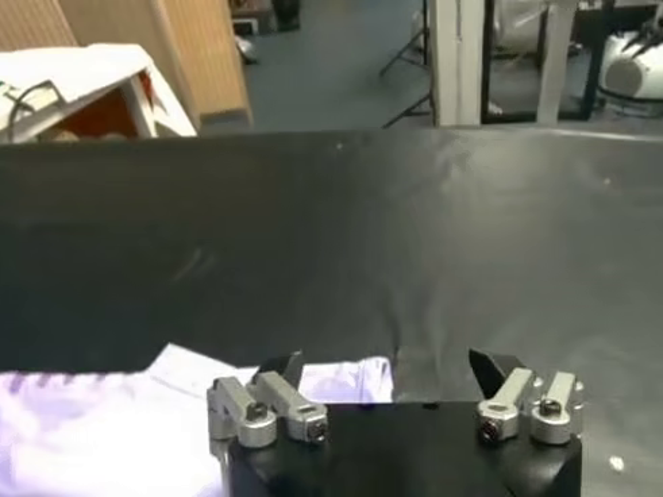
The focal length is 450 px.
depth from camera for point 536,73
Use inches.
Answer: 108.7 inches
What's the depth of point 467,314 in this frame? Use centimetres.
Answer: 29.8 centimetres
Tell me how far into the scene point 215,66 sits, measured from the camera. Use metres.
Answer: 2.548 metres
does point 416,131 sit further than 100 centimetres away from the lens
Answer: no
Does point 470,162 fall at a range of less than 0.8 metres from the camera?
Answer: yes
